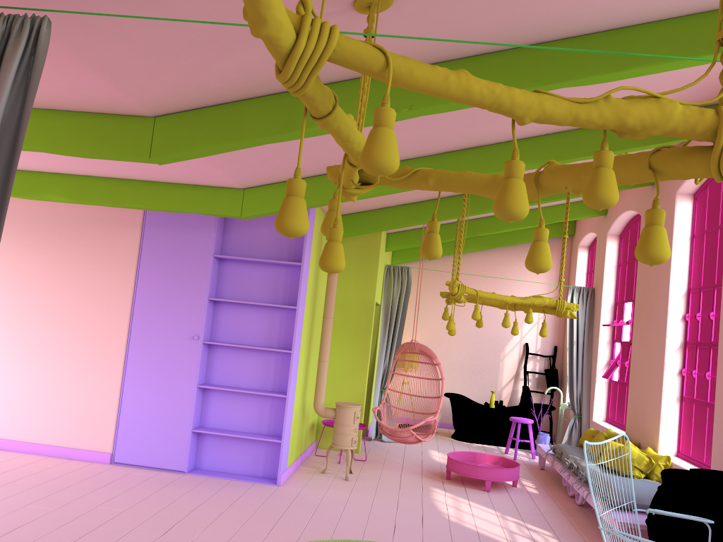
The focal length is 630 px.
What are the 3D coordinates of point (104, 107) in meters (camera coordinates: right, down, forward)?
(-1.60, -1.06, 3.89)

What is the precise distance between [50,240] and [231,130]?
4.08 metres

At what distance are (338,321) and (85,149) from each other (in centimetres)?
521

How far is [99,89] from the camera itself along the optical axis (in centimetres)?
357

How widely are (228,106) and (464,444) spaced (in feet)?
25.5

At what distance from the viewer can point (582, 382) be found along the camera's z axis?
9.67 meters

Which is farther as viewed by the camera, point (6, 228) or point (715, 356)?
point (6, 228)

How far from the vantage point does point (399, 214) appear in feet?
25.8

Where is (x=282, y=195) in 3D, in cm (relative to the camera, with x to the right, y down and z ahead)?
(-75, -79, 595)

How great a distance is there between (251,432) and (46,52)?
17.0 ft

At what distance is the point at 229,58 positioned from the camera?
3369 millimetres

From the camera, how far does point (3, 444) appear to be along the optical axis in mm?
6808

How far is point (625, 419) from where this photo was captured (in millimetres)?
8557

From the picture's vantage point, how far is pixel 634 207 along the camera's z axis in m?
8.36

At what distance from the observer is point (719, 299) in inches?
242

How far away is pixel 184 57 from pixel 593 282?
9130 millimetres

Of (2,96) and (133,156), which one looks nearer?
(2,96)

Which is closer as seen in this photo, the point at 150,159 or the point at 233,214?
the point at 150,159

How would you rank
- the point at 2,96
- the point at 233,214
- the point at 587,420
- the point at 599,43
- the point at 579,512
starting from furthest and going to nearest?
the point at 587,420 → the point at 579,512 → the point at 233,214 → the point at 599,43 → the point at 2,96

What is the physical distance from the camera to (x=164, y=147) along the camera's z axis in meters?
3.95

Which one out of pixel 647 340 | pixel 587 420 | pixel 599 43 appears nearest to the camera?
pixel 599 43

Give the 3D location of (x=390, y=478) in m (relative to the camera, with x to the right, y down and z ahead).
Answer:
(0.34, 2.36, 7.36)

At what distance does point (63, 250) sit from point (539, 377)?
27.5ft
